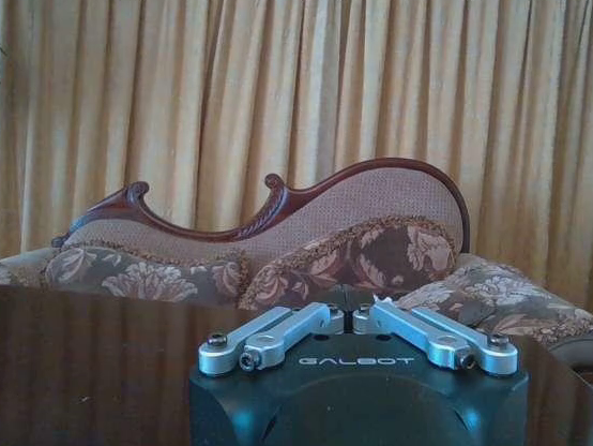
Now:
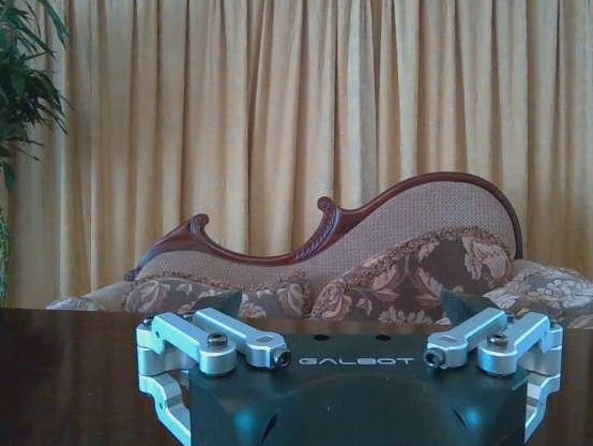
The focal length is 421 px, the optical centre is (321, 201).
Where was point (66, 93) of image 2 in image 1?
[3, 39]
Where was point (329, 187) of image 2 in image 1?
[283, 164]
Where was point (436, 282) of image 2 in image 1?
[376, 270]
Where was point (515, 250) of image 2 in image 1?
[461, 243]
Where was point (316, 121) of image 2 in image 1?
[275, 95]
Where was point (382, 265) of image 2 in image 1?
[323, 249]
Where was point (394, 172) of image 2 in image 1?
[351, 154]
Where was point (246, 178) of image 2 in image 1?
[197, 148]
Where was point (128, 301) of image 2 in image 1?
[49, 269]
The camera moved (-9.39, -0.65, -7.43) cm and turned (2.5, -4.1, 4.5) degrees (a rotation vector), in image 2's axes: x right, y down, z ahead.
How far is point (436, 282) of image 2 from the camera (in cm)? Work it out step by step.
Match in image 1: (376, 270)
Lens distortion: small
Corrected for the turn = (376, 270) rotated by (-2.5, 4.1, -4.5) degrees = (414, 284)
Disparity in x = 414 - 436 = -22 px
Pixels from centre = 414 - 321 = 93 px
Depth = (focal length * move right - pixels from centre * move ahead) / disparity = (421 * (-9.39) - 93 * (-7.43)) / (-22) = (-3953.19 - (-690.99)) / (-22) = -3262.2 / (-22) = 148.3 cm
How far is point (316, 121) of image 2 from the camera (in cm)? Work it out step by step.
Match in image 1: (275, 95)
Lens distortion: small
Corrected for the turn = (275, 95) rotated by (-2.5, 4.1, -4.5) degrees = (298, 118)
Disparity in x = 298 - 316 = -18 px
Pixels from centre = 298 - 321 = -23 px
Depth = (focal length * move right - pixels from centre * move ahead) / disparity = (421 * (-9.39) - (-23) * (-7.43)) / (-18) = (-3953.19 - 170.89) / (-18) = -4124.08 / (-18) = 229.1 cm
